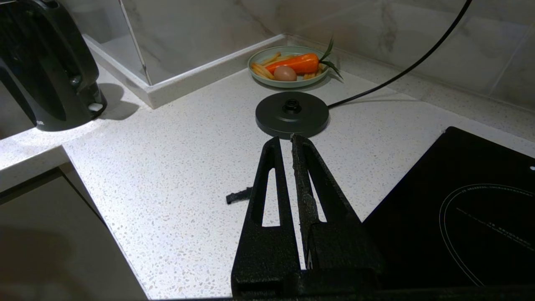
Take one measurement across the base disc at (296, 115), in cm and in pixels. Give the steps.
Real size: about 14.0 cm
Edge pixels: (255, 115), (329, 115)
Size in pixels = 329 - 255 = 74 px
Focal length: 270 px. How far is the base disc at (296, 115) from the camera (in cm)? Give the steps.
Depth = focal length * real size / size in pixels = 270 * 14.0 / 74 = 51.1 cm
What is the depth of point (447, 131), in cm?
47.6
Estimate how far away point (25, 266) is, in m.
0.579
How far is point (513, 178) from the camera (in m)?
0.392
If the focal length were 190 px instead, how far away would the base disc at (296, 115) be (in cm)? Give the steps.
Depth = focal length * real size / size in pixels = 190 * 14.0 / 74 = 35.9 cm
